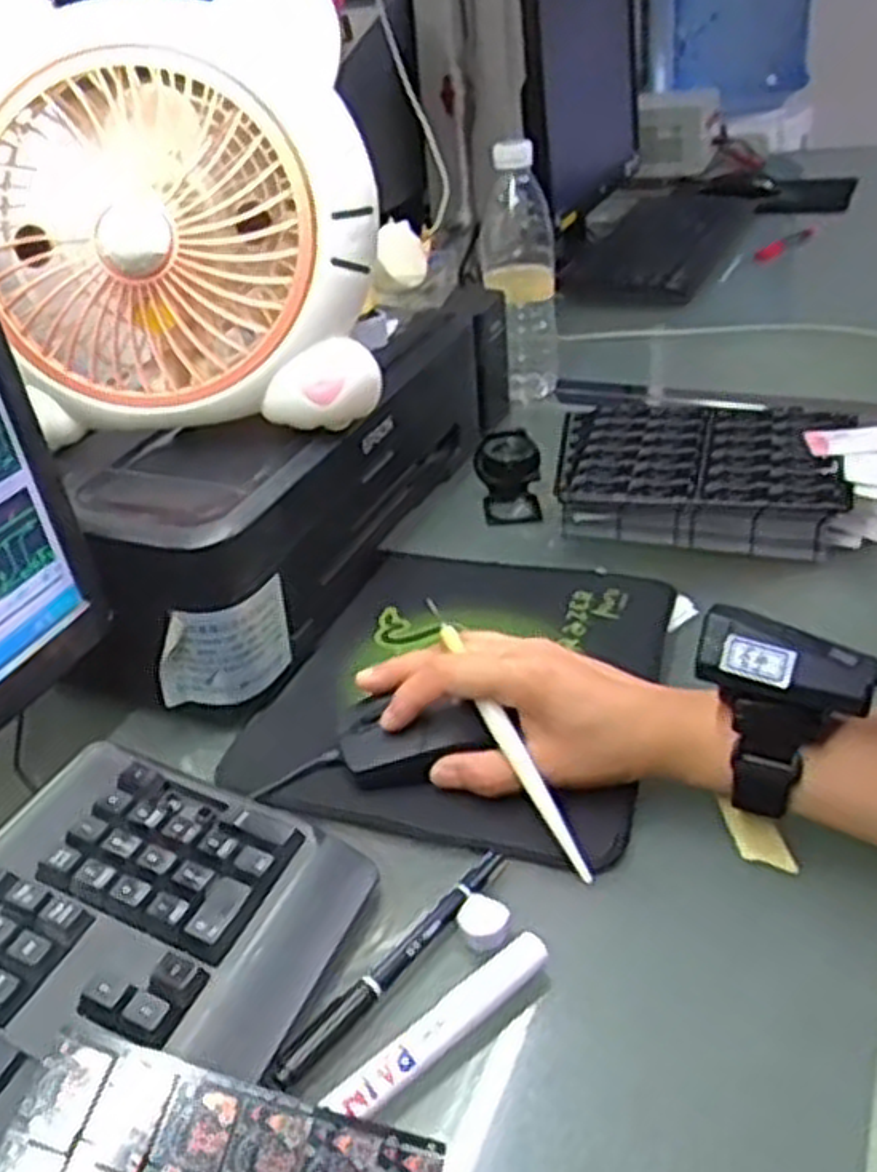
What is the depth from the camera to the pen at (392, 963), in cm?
43.4
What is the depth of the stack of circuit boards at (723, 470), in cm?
77.0
